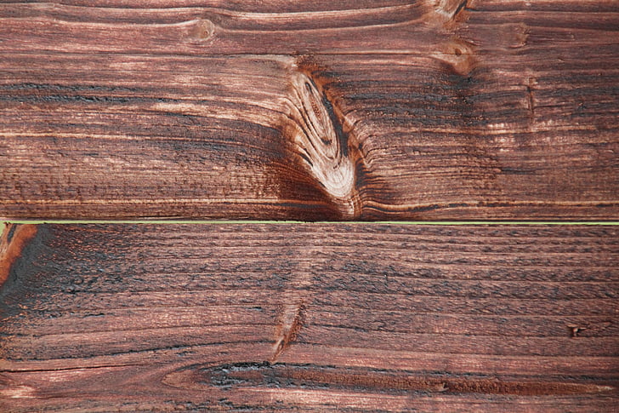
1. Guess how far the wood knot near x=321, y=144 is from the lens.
approximately 0.366 m
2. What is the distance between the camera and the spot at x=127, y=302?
approximately 0.368 m
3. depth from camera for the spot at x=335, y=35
approximately 0.363 m
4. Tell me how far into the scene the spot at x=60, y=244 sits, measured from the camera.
approximately 0.370 m
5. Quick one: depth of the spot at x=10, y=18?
approximately 0.360 m
